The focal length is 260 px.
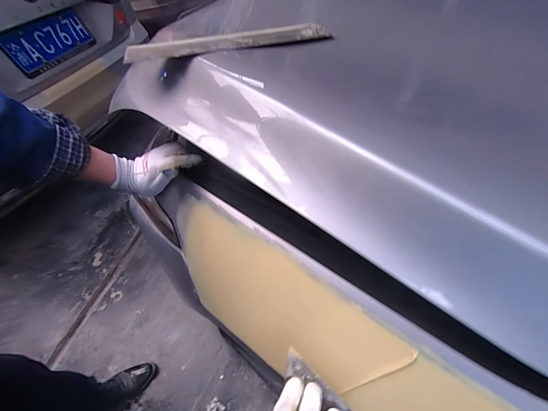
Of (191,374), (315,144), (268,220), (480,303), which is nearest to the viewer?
(480,303)

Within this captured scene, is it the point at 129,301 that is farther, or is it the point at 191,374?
the point at 129,301

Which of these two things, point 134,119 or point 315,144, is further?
point 134,119

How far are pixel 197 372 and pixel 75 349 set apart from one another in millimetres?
557

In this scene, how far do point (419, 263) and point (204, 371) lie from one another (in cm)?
107.1

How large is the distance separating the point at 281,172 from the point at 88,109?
1.407 m

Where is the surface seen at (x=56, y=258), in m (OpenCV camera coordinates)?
(-1.178, 0.288, 1.389)

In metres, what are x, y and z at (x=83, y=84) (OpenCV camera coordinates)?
(-0.923, -0.586, 1.246)

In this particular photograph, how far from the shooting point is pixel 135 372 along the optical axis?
0.997m

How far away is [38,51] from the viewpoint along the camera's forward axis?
1.136 meters

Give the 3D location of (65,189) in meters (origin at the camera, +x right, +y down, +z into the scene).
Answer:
(-1.228, -0.093, 1.510)

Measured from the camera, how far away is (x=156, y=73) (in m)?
0.432

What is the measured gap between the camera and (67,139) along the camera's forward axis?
0.385m

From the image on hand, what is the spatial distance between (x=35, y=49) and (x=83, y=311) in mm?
1191

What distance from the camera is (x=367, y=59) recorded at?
1228 millimetres

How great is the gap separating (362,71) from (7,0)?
1496 millimetres

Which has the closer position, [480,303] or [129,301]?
[480,303]

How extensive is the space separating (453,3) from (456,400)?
4.052ft

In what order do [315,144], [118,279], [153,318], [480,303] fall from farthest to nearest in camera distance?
1. [118,279]
2. [153,318]
3. [315,144]
4. [480,303]

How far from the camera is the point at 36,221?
152.3cm

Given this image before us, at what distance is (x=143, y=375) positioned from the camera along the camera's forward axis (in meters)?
0.991

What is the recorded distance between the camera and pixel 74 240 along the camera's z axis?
1.451 meters

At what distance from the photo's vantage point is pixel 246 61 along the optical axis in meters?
0.443
